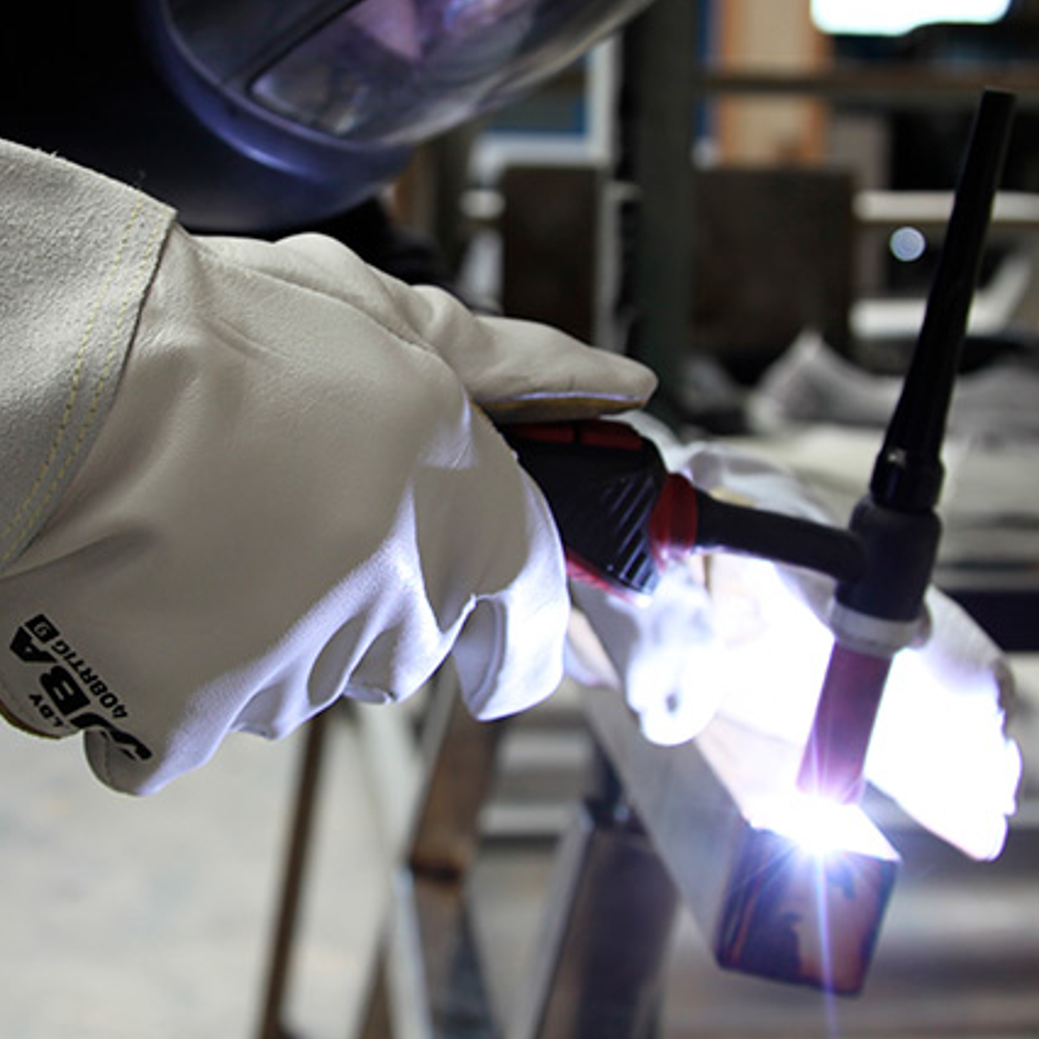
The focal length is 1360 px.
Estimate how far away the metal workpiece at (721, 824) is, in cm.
48.5
